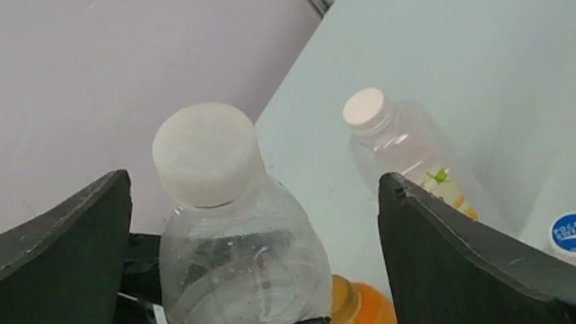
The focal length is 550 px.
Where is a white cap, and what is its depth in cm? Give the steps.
Position in the image: (205, 154)
Edge pixels: (157, 171), (255, 139)
Size in pixels = sqrt((255 - 157)^2 + (171 - 139)^2) = 103 px
True size: about 3.2 cm
Depth = focal length * true size / size in pixels = 550 * 3.2 / 103 = 17.1 cm
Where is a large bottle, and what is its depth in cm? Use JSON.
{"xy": [246, 273], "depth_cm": 22.3}
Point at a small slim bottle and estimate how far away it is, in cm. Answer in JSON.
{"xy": [364, 319], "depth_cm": 48.9}
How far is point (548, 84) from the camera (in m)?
0.622
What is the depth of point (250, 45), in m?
1.015
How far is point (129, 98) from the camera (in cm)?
87.8
